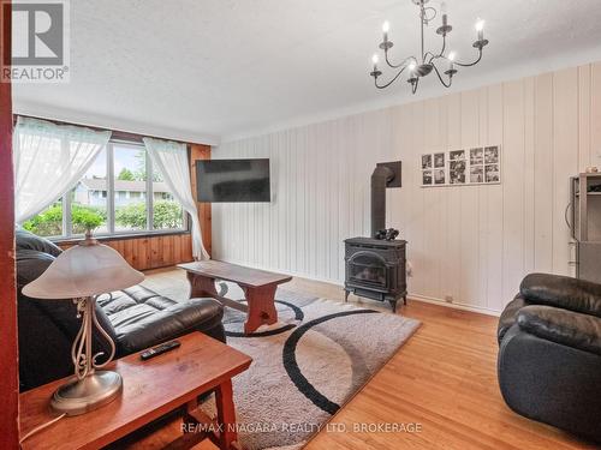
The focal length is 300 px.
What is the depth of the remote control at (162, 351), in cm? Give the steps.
Opposite edges: (140, 357), (179, 342)
Actual size across the view ≈ 18.8 cm
Size in the image = sqrt((179 - 140)^2 + (357 - 342)^2) = 42 px
Depth = focal length * actual size / size in the image = 300 * 18.8 / 42 = 134.3 cm
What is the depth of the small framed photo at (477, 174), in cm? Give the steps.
Opposite edges: (476, 165), (476, 183)
Actual size across the view ≈ 19.8 cm
Size in the image = 183 - 165 = 18 px
Depth = focal length * actual size / size in the image = 300 * 19.8 / 18 = 330.0 cm
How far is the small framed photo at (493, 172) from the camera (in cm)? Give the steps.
Opposite edges: (492, 164), (492, 183)
Actual size across the view ≈ 19.6 cm
Size in the image = 183 - 164 = 19 px
Depth = focal length * actual size / size in the image = 300 * 19.6 / 19 = 309.5 cm
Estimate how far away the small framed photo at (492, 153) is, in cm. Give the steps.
Opposite edges: (491, 146), (491, 163)
Actual size across the view ≈ 18.0 cm
Size in the image = 163 - 146 = 17 px
Depth = focal length * actual size / size in the image = 300 * 18.0 / 17 = 317.6 cm
